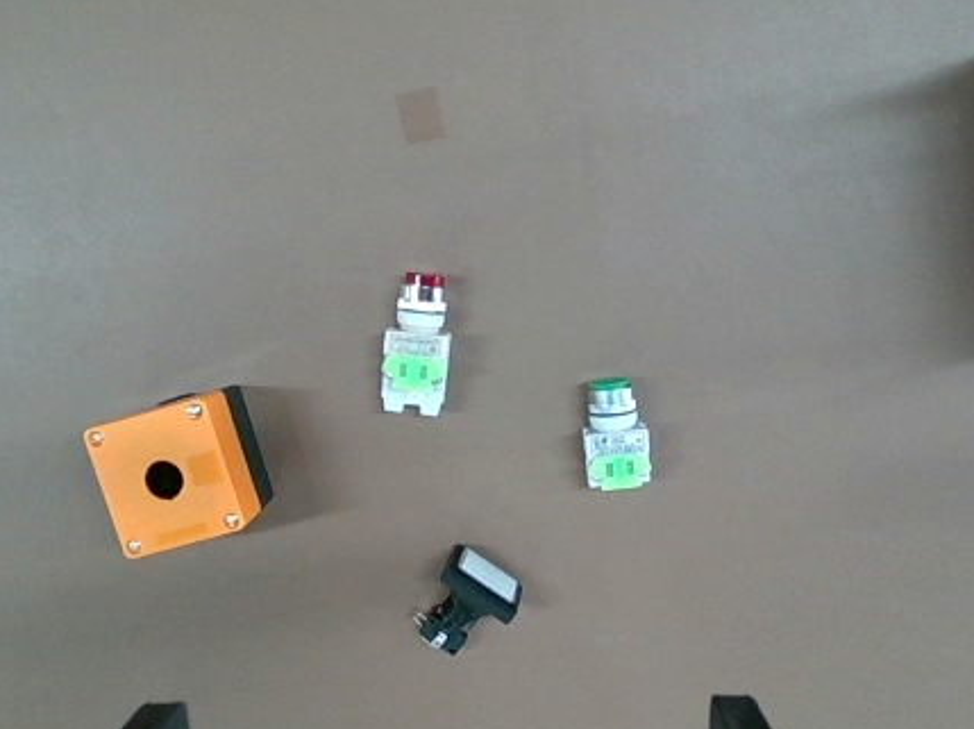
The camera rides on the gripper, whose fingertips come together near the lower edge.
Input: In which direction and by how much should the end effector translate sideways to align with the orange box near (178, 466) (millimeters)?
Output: The lateral shift required before the jaws line up with the orange box near (178, 466) is 174 millimeters left.
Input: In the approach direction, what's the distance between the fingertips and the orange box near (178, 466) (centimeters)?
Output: The forward offset of the orange box near (178, 466) from the gripper's fingertips along the gripper's pointing direction is 32.0 centimeters.
